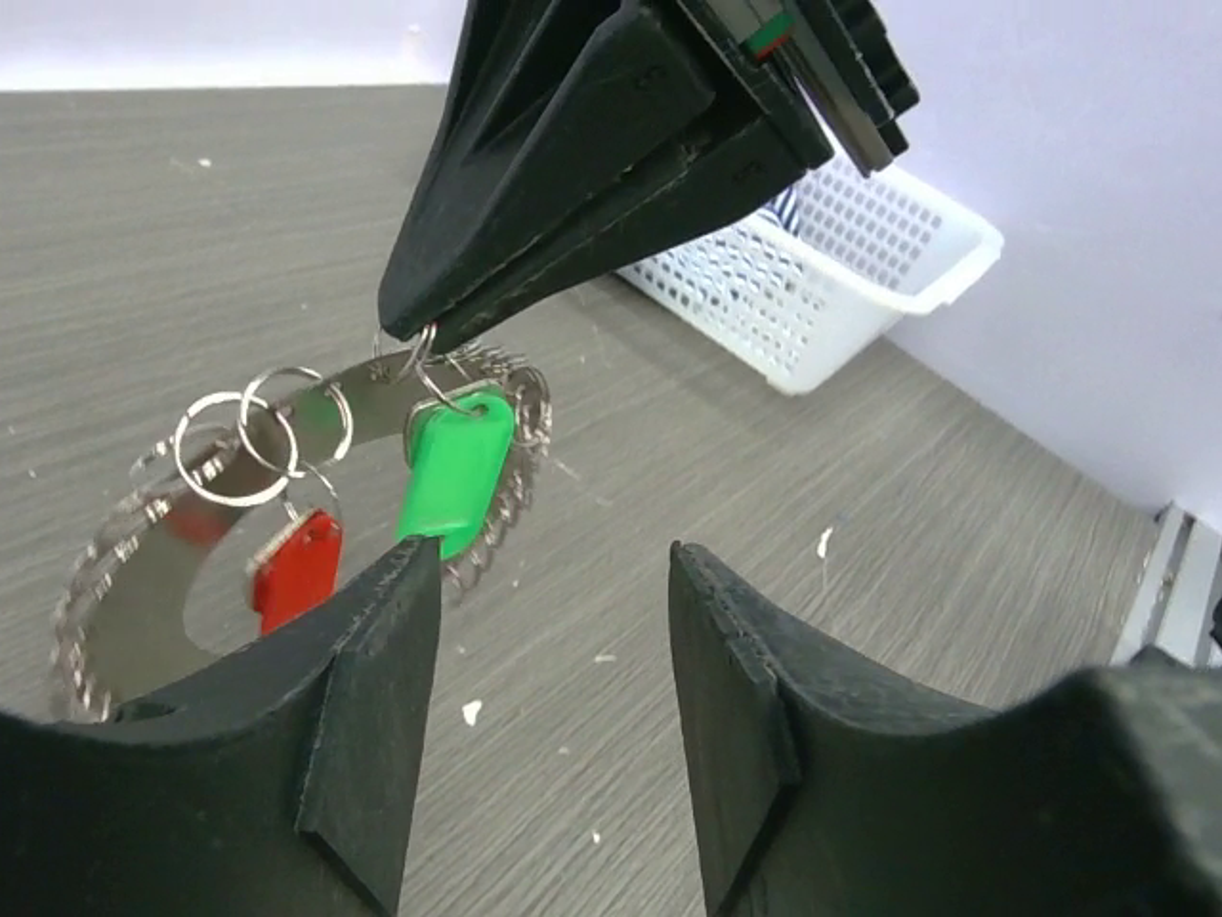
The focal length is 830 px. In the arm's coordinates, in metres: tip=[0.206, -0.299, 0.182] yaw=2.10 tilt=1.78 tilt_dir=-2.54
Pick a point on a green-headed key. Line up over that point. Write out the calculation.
Green-headed key: pixel (453, 470)
Where the gripper would land: below the picture
Gap right in the picture ≈ -0.019 m
Gap up in the picture ≈ 0.035 m
Picture right, in the arm's axes = (cos(yaw), sin(yaw)) = (cos(2.10), sin(2.10)) = (-0.505, 0.863)
Picture up, in the arm's axes = (-sin(yaw), cos(yaw)) = (-0.863, -0.505)
Move = gap right × picture right + gap up × picture up = -0.019 × (-0.505, 0.863) + 0.035 × (-0.863, -0.505) = (-0.021, -0.034) m
Target = tip + move = (0.206, -0.299) + (-0.021, -0.034) = (0.185, -0.333) m
Distance to move = √((-0.021)² + (-0.034)²) = 0.040 m
Lined up before moving (within 0.02 m)? 0.040 ≥ 0.02, so no
